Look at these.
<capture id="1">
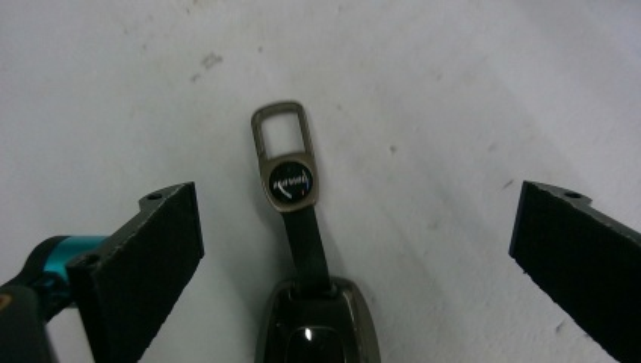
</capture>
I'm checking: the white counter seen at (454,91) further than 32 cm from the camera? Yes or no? no
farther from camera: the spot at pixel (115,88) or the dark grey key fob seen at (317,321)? the spot at pixel (115,88)
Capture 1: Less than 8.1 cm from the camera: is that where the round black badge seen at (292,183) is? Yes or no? no
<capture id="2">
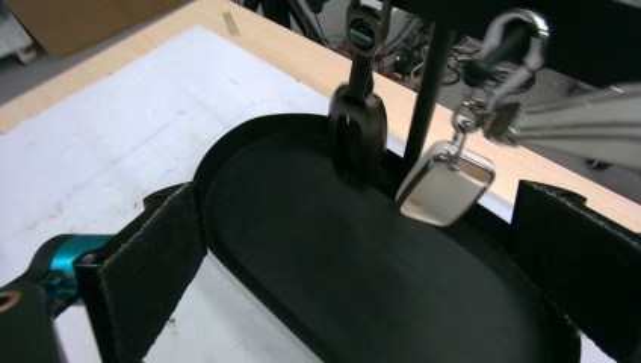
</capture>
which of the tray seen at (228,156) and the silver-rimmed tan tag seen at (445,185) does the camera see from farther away the tray
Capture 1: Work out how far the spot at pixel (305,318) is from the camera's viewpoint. about 10.2 cm
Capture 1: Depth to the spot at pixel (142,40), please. about 13.9 cm
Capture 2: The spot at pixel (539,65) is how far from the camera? about 11.0 cm
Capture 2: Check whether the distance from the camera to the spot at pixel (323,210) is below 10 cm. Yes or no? no
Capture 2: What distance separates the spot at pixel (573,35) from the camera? about 10.4 cm
